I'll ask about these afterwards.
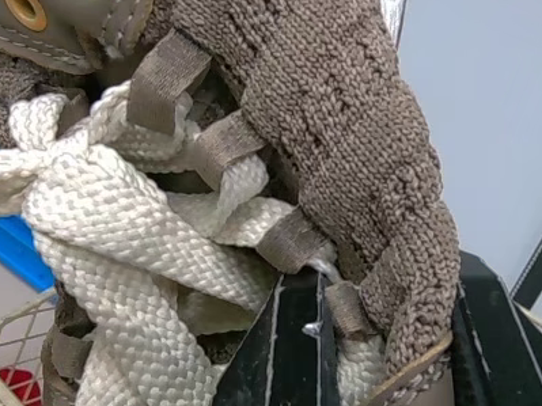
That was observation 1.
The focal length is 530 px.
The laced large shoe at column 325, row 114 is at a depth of seventy-eight millimetres.
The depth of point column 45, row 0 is ninety-three millimetres.
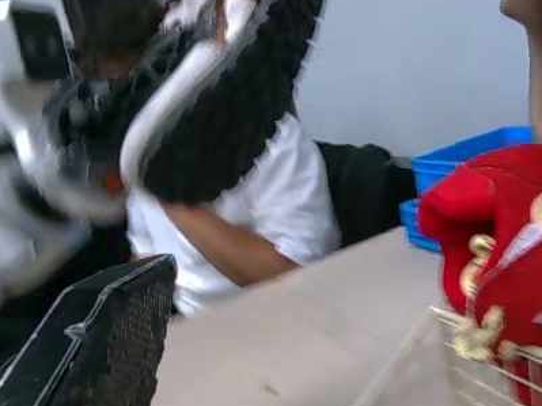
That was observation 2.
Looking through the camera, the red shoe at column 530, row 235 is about one hundred seventy-seven millimetres away.
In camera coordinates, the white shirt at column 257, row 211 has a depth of nine hundred twenty-four millimetres.
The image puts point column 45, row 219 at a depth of two hundred forty-six millimetres.
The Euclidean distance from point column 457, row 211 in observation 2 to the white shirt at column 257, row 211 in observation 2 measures seven hundred twenty-eight millimetres.
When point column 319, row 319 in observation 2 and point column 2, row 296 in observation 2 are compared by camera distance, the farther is point column 319, row 319 in observation 2.
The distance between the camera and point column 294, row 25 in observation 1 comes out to seventy-seven millimetres.
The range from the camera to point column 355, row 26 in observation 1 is seventy-six millimetres.
